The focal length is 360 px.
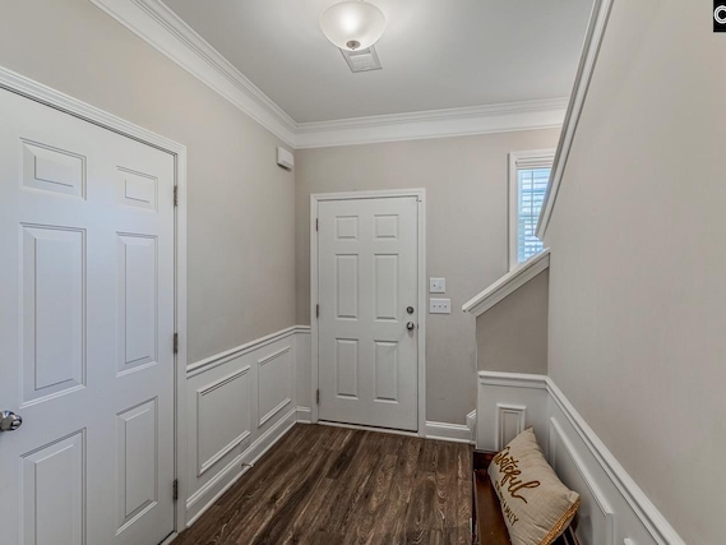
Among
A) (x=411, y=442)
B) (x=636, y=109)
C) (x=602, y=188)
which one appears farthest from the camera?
(x=411, y=442)

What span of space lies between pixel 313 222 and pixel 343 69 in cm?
131

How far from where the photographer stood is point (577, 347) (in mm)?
1292

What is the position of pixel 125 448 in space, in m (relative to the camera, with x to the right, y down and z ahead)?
(-1.07, 0.79, 1.62)

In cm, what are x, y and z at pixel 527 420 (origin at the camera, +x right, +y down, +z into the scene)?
(81, 73, 175)

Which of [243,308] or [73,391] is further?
[243,308]

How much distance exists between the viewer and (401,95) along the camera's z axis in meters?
2.62

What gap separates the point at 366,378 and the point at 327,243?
124 centimetres

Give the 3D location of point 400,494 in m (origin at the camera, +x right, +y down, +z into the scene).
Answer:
(0.23, 1.39, 2.23)

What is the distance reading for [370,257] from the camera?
10.1 ft

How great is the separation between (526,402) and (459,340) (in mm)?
1169

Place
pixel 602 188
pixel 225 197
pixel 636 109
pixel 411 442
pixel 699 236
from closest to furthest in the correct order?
pixel 699 236 → pixel 636 109 → pixel 602 188 → pixel 225 197 → pixel 411 442

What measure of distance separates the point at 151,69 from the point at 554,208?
79.7 inches

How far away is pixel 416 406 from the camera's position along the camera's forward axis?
301cm

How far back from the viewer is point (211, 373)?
2174 millimetres

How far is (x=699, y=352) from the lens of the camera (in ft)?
2.15

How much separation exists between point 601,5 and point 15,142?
1.95 meters

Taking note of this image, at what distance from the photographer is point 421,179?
2.99 m

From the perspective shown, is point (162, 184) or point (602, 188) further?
point (162, 184)

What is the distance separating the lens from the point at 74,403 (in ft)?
4.62

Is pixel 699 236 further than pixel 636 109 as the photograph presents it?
No

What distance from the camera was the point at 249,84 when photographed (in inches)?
96.3

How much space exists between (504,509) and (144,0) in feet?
8.78
